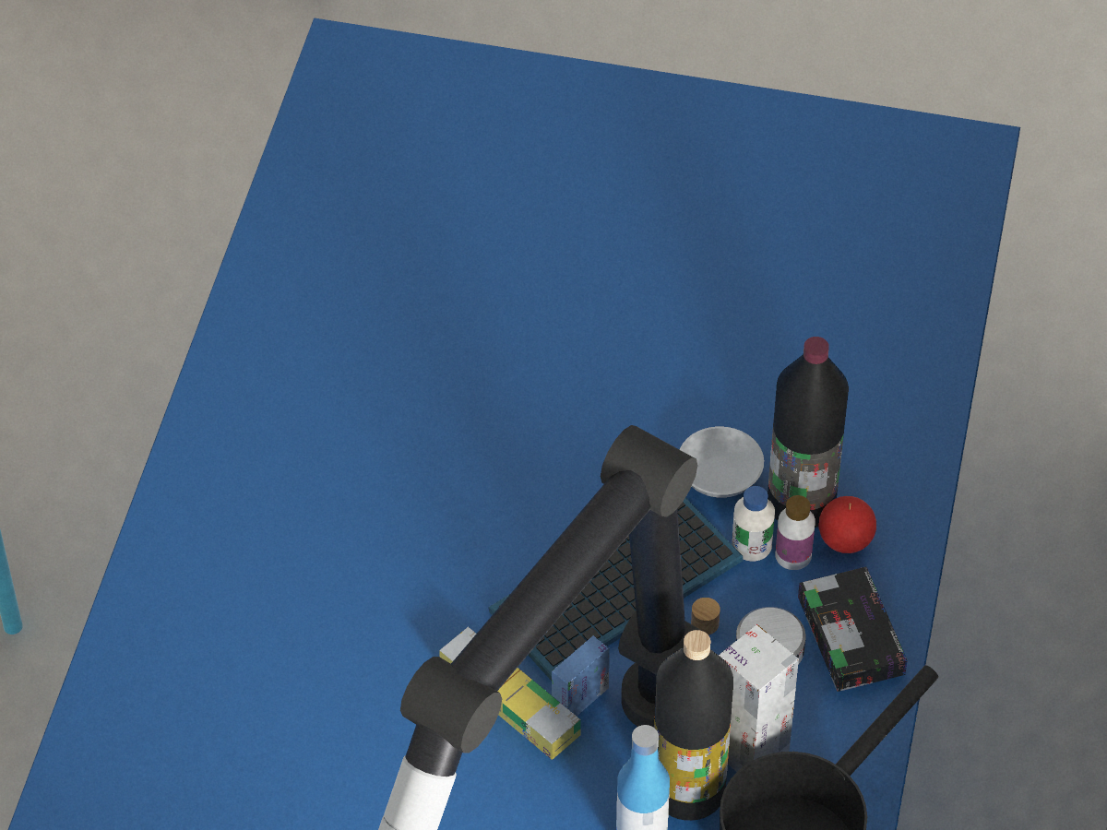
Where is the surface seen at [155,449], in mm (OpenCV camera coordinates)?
(-515, 45, 4134)

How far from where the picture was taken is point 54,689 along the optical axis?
4.639 m

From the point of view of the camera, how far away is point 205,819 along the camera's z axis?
3.789m

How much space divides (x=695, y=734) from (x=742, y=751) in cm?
16.0

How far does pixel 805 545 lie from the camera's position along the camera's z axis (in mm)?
3977

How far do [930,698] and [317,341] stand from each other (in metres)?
1.067

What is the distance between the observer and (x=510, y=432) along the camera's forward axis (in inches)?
163.38

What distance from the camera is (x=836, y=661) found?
388.7 centimetres

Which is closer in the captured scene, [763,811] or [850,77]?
[763,811]

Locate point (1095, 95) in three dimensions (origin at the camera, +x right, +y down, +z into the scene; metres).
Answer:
(0.912, -0.538, 5.378)

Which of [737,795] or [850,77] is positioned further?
[850,77]

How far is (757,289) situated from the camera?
4.302 meters

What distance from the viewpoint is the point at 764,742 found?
148.20 inches

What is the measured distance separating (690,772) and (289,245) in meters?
1.052

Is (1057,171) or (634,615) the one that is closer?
(634,615)

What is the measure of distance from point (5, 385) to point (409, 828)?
6.104 ft

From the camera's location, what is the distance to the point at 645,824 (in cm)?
367.7

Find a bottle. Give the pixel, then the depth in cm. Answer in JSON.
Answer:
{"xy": [754, 524], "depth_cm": 396.4}
